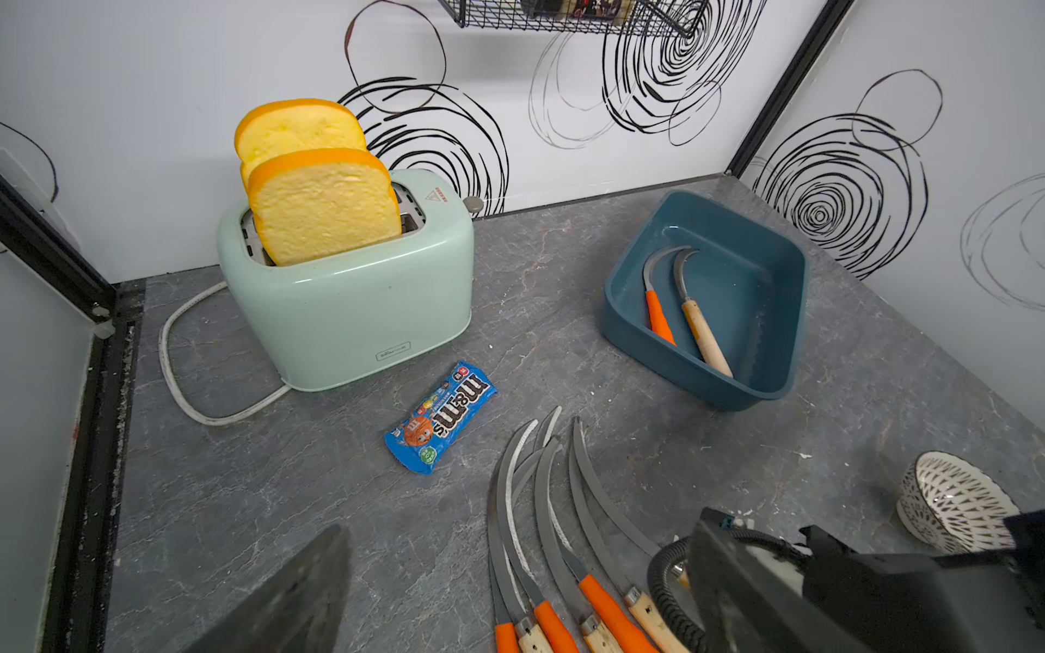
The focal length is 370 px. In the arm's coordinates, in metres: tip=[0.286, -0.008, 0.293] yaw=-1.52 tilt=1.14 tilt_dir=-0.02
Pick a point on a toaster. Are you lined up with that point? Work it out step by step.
Toaster: pixel (343, 314)
Spot straight below the gripper: (472, 608)
Offset right in the picture ≈ -0.136 m
Offset up in the picture ≈ 0.197 m
Picture right, in the arm's axes = (cos(yaw), sin(yaw)) = (cos(-1.52), sin(-1.52)) = (0.051, -0.999)
Picture up, in the arm's axes = (-sin(yaw), cos(yaw)) = (0.999, 0.051)
Move = offset right × picture right + offset up × picture up = -0.136 × (0.051, -0.999) + 0.197 × (0.999, 0.051) = (0.190, 0.146) m
Target = tip + move = (0.286, -0.008) + (0.190, 0.146) = (0.476, 0.138) m
Distance to move = √(0.190² + 0.146²) = 0.240 m
Lined up (within 0.02 m)? 0.240 ≥ 0.02, so no
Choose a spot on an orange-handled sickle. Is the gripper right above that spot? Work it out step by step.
Orange-handled sickle: pixel (626, 631)
Spot straight below the gripper: (472, 608)
Offset right in the picture ≈ 0.132 m
Offset up in the picture ≈ -0.016 m
Picture right, in the arm's axes = (cos(yaw), sin(yaw)) = (cos(-1.52), sin(-1.52)) = (0.051, -0.999)
Picture up, in the arm's axes = (-sin(yaw), cos(yaw)) = (0.999, 0.051)
Move = offset right × picture right + offset up × picture up = 0.132 × (0.051, -0.999) + (-0.016) × (0.999, 0.051) = (-0.009, -0.133) m
Target = tip + move = (0.286, -0.008) + (-0.009, -0.133) = (0.277, -0.141) m
Distance to move = √((-0.009)² + (-0.133)²) = 0.133 m
Lined up (within 0.02 m)? 0.133 ≥ 0.02, so no
